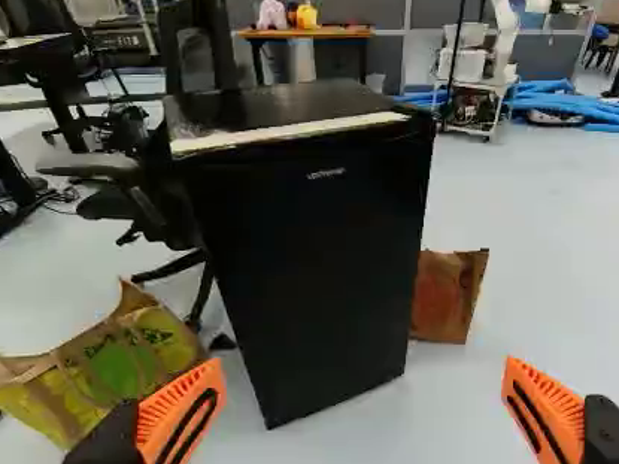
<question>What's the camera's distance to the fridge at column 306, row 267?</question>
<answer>2.4 ft.</answer>
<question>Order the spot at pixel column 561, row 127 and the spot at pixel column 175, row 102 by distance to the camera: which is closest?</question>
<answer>The spot at pixel column 175, row 102.</answer>
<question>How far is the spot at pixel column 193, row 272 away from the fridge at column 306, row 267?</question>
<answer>3.5 ft.</answer>
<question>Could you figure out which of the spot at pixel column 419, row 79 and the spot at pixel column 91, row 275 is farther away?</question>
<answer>The spot at pixel column 419, row 79.</answer>
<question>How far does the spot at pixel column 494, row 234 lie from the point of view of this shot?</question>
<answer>5.6 ft.</answer>
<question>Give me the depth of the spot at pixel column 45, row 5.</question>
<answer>8.0 ft.</answer>
